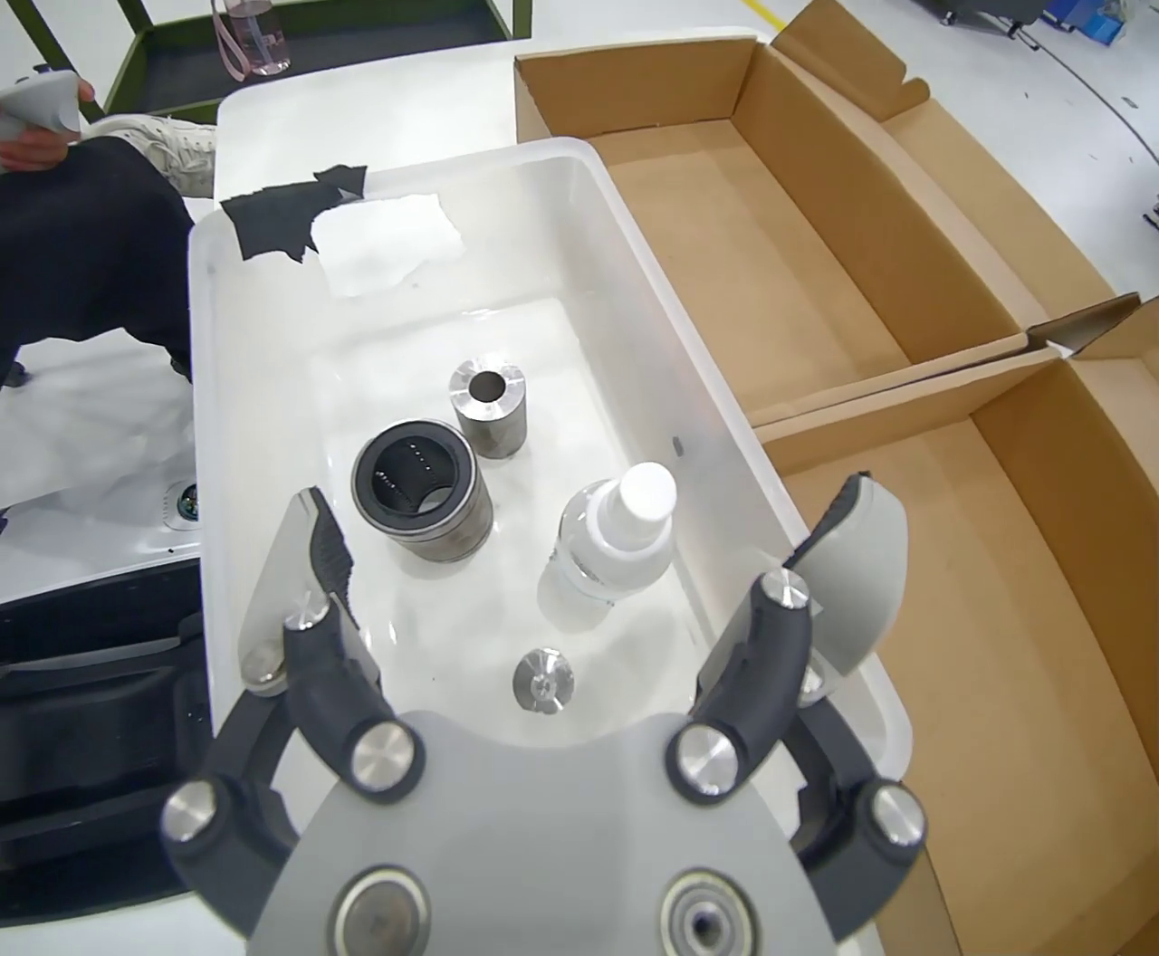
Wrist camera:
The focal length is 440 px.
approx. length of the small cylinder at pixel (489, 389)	2.2 inches.
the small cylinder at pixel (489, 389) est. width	1.3 inches.
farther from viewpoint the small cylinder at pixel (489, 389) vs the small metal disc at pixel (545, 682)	The small cylinder.
